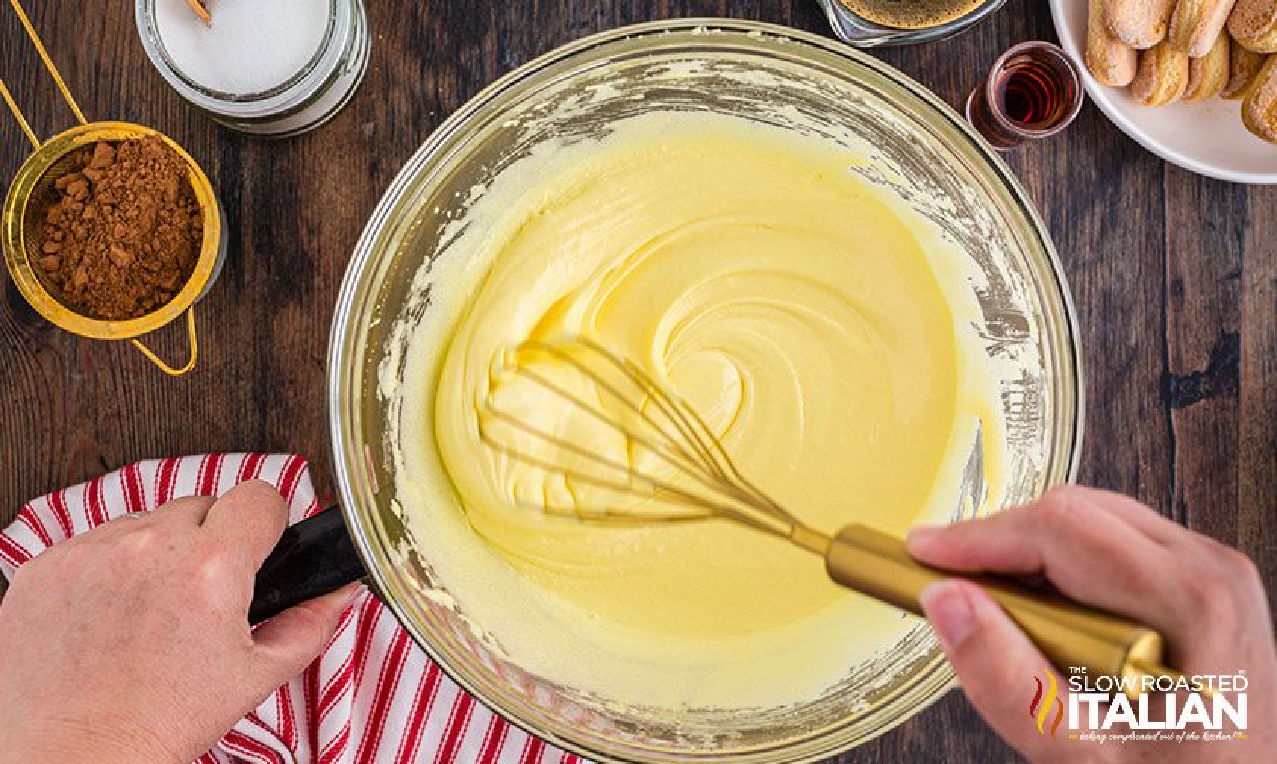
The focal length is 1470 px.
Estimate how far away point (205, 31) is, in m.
0.524
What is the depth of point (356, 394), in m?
0.491
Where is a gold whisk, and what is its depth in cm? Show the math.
Location: (715, 488)
Endpoints: (491, 391), (1170, 670)
Size in pixels = √((1170 - 491)² + (670 - 391)²) = 734 px
Real size ≈ 25.0 cm
Distance from the camera = focal length · real size / size in pixels = 1470 · 25.0 / 734 = 50.1 cm
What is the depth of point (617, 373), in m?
0.507
